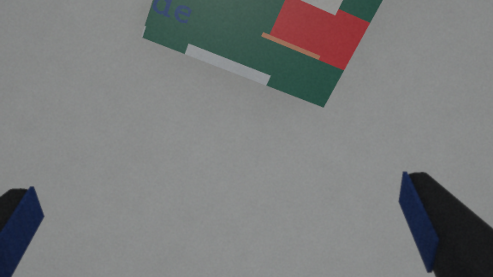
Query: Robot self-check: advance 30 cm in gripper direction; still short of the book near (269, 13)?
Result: Nope.
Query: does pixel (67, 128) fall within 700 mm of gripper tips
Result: Yep.
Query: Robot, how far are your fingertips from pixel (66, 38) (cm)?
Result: 26.1 cm.
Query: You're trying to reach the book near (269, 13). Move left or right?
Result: Right.
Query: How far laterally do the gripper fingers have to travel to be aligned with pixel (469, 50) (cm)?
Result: Right by 16.1 cm.
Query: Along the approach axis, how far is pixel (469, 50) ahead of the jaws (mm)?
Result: 229 mm.
